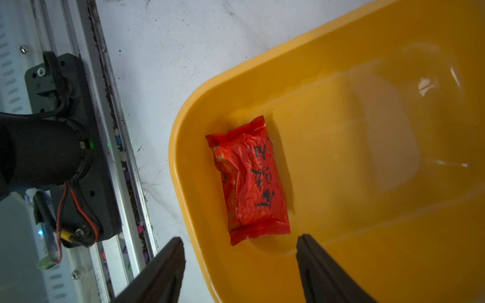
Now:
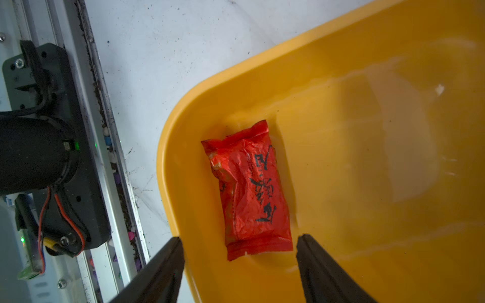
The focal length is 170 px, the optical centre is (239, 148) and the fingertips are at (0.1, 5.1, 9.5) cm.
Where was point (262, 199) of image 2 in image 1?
[261, 185]
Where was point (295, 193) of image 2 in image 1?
[292, 182]
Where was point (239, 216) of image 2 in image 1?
[241, 203]
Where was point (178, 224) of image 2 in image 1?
[188, 209]
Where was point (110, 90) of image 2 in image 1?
[121, 93]
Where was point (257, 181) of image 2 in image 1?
[256, 170]
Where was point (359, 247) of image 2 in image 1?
[350, 229]
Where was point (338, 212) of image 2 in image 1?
[331, 199]
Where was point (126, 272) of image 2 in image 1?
[136, 264]
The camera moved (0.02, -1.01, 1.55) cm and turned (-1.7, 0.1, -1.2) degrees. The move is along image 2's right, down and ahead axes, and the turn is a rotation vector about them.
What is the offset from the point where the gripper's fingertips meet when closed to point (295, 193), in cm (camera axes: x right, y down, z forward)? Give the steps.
Same point in image 1: (292, 182)
Lens distortion: small
Without the rotation = (292, 182) rotated by (1.7, -0.1, 1.2) degrees = (291, 178)
Disparity in y = 178 − 193 = -15 px
Pixels from centre = 178 − 148 = 30 px
Depth = (focal length × move down − pixels from centre × move ahead) ÷ disparity = (170 × (-1.01) − 30 × 1.55) ÷ (-15) = (-171.7 − 46.5) ÷ (-15) = -218.2 ÷ (-15) = 14.5 cm
Right of the camera ≈ 4.8 cm
Down from the camera ≈ 3.6 cm
Offset = (right, down, depth) − fingertips = (4.8, 3.6, 14.5) − (0.1, 5.1, 9.5) = (4.7, -1.5, 5.0) cm
Between the fingers? no
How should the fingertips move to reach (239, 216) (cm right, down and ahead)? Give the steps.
Same point in image 1: (241, 203)
Lens distortion: small
Without the rotation = (241, 203) rotated by (1.7, -0.1, 1.2) degrees = (240, 198)
Disparity in y = 198 − 216 = -18 px
Pixels from centre = 198 − 148 = 50 px
Depth = (focal length × move down − pixels from centre × move ahead) ÷ disparity = (170 × (-1.01) − 50 × 1.55) ÷ (-18) = (-171.7 − 77.5) ÷ (-18) = -249.2 ÷ (-18) = 13.8 cm
Right of the camera ≈ 0.0 cm
Down from the camera ≈ 5.2 cm
Offset = (right, down, depth) − fingertips = (0.0, 5.2, 13.8) − (0.1, 5.1, 9.5) = (-0.1, 0.1, 4.3) cm
Between the fingers? no
